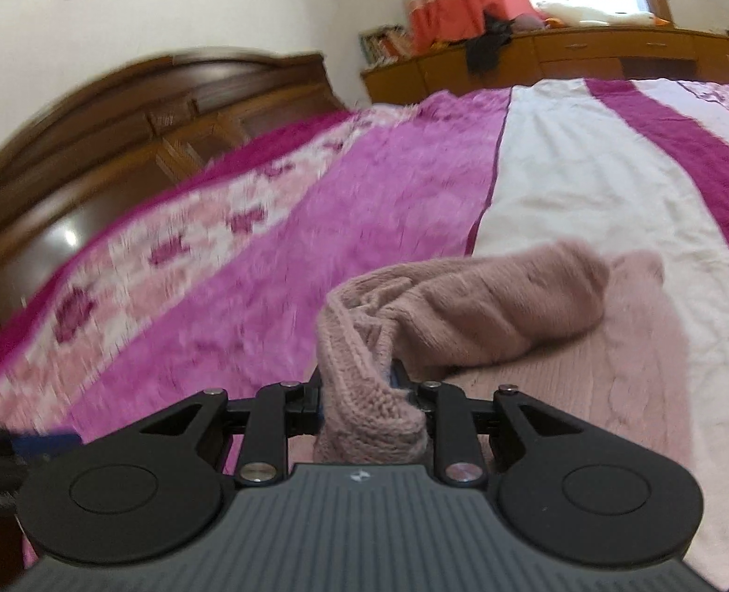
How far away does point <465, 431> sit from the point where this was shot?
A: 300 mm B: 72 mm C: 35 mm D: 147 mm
B

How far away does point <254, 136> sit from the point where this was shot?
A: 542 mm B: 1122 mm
B

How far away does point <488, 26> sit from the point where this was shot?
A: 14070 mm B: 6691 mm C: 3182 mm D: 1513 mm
D

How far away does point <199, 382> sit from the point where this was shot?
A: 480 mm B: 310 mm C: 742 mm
B

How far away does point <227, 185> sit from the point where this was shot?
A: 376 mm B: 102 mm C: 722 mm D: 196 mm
C

